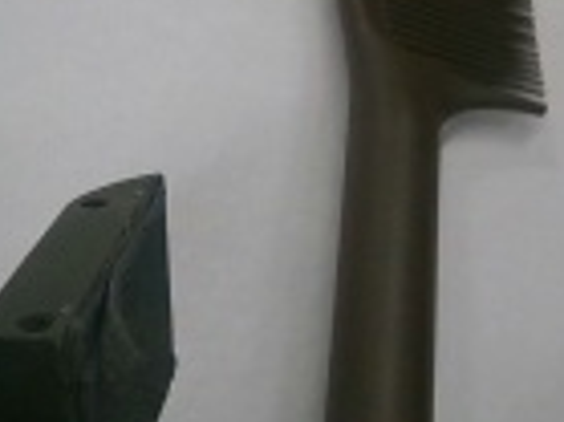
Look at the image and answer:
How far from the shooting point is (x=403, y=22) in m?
0.192

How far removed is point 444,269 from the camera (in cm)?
18.1

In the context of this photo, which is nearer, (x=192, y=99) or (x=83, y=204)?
(x=83, y=204)

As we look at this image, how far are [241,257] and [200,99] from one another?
0.035m

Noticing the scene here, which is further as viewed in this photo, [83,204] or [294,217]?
[294,217]

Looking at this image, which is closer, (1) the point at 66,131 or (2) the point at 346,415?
(2) the point at 346,415

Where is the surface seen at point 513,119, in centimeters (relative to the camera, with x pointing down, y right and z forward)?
(-2.1, 5.3, 20.0)

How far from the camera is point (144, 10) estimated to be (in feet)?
0.613

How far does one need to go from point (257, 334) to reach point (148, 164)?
0.130 feet

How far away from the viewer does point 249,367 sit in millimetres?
163

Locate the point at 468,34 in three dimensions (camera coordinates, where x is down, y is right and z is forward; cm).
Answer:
(-4.0, 4.2, 19.8)

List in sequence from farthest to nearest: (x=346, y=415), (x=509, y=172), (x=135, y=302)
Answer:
(x=509, y=172) > (x=346, y=415) > (x=135, y=302)

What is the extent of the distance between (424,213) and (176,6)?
2.73 inches

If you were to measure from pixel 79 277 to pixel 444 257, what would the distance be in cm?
11.2

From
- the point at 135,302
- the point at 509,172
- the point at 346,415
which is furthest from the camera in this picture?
the point at 509,172

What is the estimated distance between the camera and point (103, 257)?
0.282ft

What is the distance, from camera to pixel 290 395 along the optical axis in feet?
0.533

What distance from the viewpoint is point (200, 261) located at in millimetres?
168

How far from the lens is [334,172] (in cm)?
18.3

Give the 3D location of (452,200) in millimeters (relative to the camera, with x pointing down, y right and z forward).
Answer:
(-2, 36, 188)

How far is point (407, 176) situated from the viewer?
0.561 feet

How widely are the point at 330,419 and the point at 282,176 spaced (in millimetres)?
52
